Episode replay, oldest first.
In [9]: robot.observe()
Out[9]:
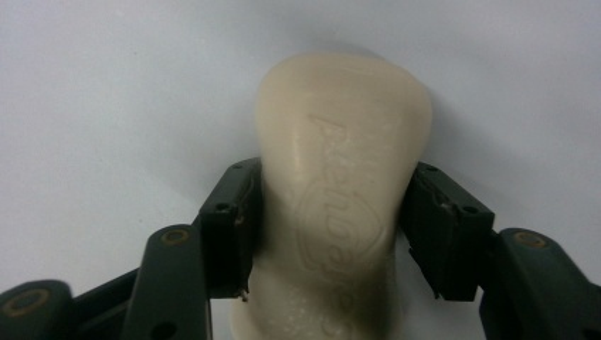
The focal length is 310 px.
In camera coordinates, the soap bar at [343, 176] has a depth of 7.4 cm.
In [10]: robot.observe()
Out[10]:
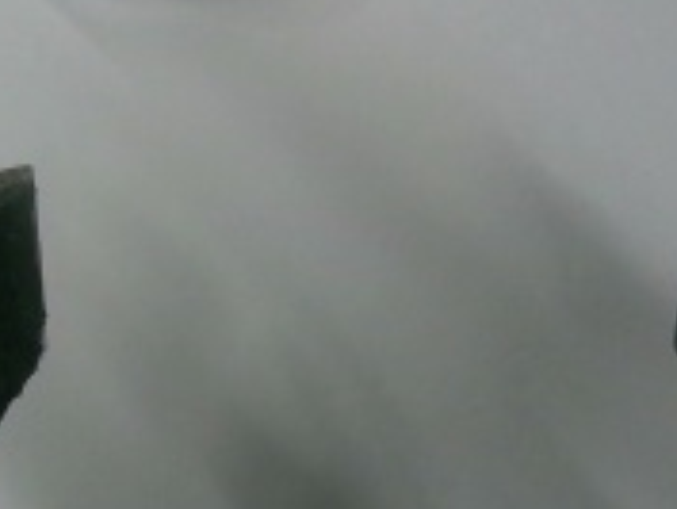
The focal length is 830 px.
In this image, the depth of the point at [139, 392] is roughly 14.8 cm.
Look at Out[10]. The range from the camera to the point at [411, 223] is 16.4 cm.
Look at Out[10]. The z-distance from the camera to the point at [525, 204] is 16.8 cm.
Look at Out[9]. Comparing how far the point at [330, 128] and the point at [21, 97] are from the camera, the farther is the point at [21, 97].
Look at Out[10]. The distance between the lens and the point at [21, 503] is 14.0 cm.
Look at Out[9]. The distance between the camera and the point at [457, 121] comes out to 11.1 cm.
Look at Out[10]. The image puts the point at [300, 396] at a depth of 15.0 cm.
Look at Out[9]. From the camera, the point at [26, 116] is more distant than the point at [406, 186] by 2.7 cm.
